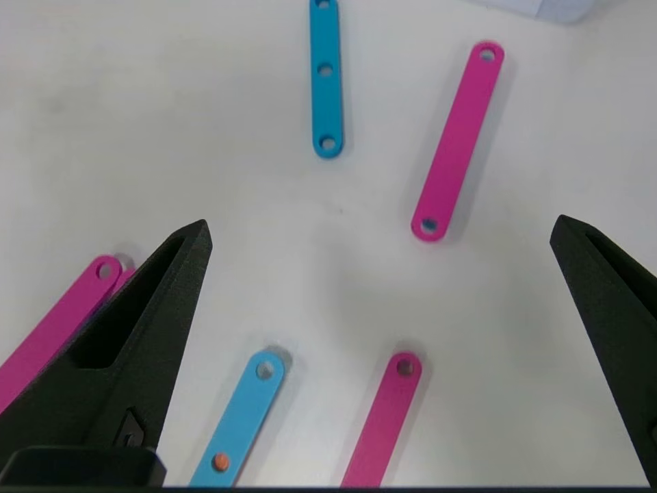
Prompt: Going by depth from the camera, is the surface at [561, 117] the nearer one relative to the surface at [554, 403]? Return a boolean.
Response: False

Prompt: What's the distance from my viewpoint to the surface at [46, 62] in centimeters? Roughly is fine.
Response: 32

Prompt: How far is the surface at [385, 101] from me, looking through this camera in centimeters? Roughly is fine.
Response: 28

